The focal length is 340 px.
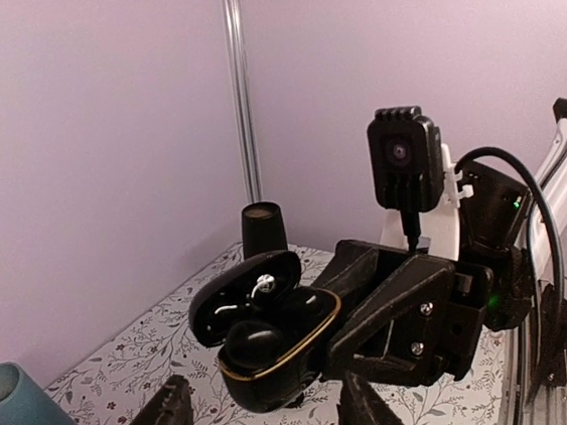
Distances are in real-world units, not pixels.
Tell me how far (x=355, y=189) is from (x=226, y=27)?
20.64 inches

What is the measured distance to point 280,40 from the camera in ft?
2.49

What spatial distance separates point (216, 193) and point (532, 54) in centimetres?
78.3

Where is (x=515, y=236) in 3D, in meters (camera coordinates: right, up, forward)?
(0.182, -0.018, 0.228)

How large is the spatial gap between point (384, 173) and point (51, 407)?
1.388ft

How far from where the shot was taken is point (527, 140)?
563 mm

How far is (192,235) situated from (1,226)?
0.45 metres

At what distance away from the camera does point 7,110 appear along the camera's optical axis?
0.39m

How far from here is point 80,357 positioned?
55.1cm

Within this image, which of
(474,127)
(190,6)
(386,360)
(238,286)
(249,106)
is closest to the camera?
(238,286)

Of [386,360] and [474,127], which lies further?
[474,127]

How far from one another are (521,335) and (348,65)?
0.66 meters

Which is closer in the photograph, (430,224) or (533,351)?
(430,224)

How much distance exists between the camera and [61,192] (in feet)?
1.64

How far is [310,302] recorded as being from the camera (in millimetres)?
120

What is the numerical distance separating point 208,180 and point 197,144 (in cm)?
9.7

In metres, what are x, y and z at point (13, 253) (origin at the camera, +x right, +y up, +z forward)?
(-0.433, -0.065, 0.431)

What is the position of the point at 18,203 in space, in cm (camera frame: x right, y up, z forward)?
(-41.9, 1.5, 43.3)

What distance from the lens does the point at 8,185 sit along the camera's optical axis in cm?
41.4

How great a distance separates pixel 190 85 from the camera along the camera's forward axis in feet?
2.37

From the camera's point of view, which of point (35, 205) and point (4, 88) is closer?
point (4, 88)

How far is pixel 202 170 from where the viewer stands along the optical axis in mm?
800

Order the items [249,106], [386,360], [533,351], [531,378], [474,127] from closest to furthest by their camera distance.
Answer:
[386,360] < [531,378] < [533,351] < [474,127] < [249,106]
